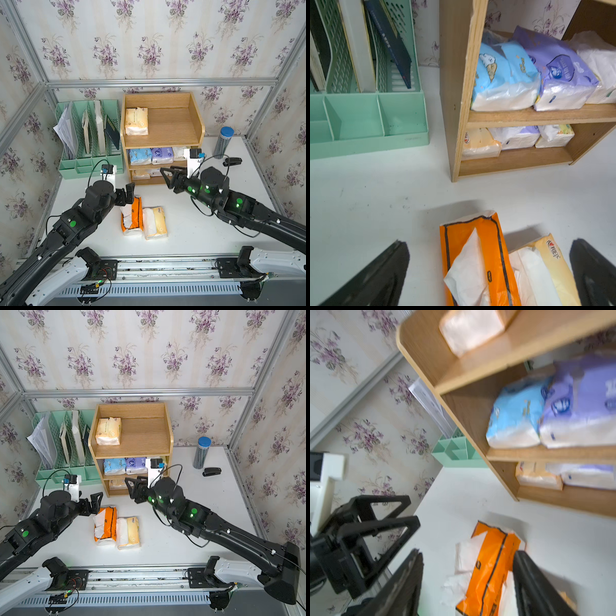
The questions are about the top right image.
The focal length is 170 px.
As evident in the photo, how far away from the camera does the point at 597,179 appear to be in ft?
1.335

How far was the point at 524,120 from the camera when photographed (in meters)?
0.243

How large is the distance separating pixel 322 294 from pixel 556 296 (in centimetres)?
32.6

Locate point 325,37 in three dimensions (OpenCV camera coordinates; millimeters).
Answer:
(-285, -228, 412)

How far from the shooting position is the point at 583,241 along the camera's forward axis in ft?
0.263

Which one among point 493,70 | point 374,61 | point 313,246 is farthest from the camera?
point 374,61

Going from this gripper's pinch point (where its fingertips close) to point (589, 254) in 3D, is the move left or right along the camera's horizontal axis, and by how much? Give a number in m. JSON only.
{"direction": "right", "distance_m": 0.042}

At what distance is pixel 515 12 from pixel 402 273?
0.624 meters

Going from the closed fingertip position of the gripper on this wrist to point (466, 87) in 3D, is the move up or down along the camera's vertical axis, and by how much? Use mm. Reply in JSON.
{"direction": "up", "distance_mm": 114}

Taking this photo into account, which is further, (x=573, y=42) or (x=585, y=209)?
(x=585, y=209)

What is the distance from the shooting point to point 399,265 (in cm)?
9.3

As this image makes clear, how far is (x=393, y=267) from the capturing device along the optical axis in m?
0.088

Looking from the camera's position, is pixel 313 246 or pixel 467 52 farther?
pixel 313 246

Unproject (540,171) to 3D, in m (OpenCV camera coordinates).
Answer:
(0.196, 0.042, 0.405)

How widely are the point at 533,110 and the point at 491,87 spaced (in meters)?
0.091

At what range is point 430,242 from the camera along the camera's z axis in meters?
0.311

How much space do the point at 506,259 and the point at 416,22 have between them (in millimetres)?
587

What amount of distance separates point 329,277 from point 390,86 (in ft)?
1.301

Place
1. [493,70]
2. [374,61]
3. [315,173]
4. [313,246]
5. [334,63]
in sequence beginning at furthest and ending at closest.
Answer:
[374,61]
[334,63]
[315,173]
[313,246]
[493,70]

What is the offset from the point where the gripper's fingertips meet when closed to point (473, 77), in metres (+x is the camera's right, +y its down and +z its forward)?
(-0.004, -0.121, 0.078)

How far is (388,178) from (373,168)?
38mm

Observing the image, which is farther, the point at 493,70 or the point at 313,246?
the point at 313,246

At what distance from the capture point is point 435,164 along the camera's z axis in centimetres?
38.9

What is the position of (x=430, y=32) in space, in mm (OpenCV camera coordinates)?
(-92, -336, 528)

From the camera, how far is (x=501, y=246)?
0.808 ft

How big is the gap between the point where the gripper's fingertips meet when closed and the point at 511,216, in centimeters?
27.2

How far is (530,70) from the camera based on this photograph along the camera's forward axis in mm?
234
